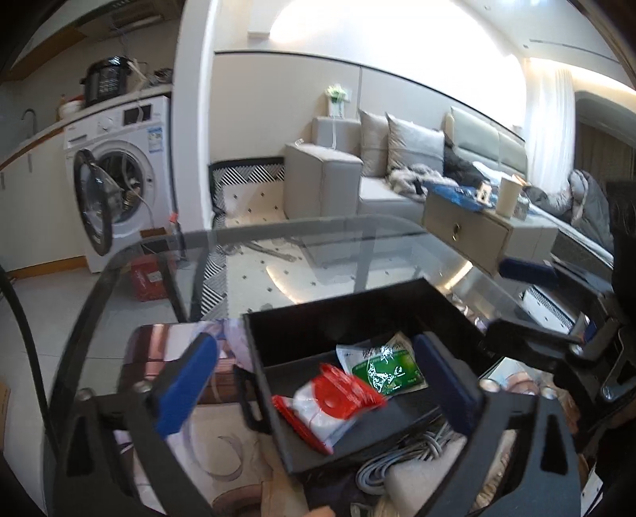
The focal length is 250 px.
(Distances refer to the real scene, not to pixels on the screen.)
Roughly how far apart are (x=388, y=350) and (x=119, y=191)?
3.493 feet

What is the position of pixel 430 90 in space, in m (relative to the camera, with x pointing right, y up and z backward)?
(0.987, 1.512, -1.548)

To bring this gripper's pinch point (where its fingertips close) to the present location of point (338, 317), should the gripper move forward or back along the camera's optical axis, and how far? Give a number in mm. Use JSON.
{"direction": "forward", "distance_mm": 76}

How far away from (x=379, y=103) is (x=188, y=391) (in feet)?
6.567

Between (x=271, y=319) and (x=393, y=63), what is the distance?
7.005ft

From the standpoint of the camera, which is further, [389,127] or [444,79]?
[444,79]

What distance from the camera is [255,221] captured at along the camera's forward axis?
65.30 inches

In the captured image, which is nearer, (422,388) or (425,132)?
(422,388)

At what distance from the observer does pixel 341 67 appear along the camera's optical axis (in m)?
1.313

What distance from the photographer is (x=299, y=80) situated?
1.299 metres

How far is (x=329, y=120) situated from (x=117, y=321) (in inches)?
62.42

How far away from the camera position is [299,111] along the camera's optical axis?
4.659ft

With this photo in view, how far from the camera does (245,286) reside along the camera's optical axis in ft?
1.114

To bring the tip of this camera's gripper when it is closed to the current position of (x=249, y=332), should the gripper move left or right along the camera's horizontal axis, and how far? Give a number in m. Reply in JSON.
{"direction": "left", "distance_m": 0.045}

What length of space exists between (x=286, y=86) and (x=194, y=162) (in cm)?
86.7

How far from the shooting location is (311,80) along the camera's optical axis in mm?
1320

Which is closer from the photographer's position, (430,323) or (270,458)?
(270,458)

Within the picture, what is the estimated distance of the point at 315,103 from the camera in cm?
141.9

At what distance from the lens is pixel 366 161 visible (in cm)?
147.8

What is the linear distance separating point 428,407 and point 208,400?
196 millimetres

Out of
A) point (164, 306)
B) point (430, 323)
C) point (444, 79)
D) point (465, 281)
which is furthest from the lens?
point (444, 79)

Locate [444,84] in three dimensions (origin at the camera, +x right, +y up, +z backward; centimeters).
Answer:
(118.4, 165.9, -156.7)

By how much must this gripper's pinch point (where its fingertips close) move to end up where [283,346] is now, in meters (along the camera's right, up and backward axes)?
(-0.028, -0.036, -0.071)

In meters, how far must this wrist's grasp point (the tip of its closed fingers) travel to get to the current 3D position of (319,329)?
0.079

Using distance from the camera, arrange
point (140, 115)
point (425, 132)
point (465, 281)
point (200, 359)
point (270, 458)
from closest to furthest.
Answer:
point (200, 359) < point (270, 458) < point (465, 281) < point (140, 115) < point (425, 132)

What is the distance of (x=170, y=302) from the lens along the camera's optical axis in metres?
0.278

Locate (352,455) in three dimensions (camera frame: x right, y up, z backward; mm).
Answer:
(19, -100, -98)
